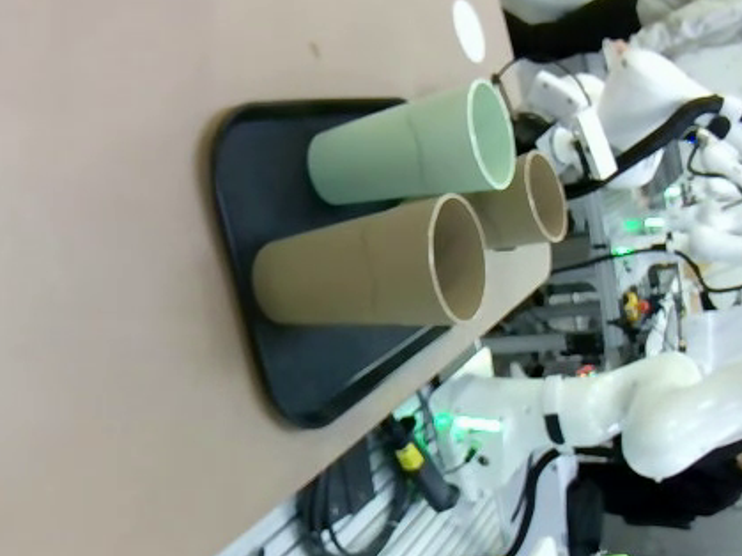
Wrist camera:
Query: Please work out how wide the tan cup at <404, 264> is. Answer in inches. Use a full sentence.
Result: In reality, the tan cup at <404, 264> is 2.7 inches wide.
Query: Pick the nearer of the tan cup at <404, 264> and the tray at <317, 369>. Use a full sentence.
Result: Of the tray at <317, 369> and the tan cup at <404, 264>, the one nearer the lens is the tan cup.
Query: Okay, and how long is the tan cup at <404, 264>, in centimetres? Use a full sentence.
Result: End to end, the tan cup at <404, 264> spans about 16.9 centimetres.
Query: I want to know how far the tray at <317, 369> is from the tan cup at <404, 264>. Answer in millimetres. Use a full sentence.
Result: As the crow flies, the tray at <317, 369> to the tan cup at <404, 264> is 175 millimetres.
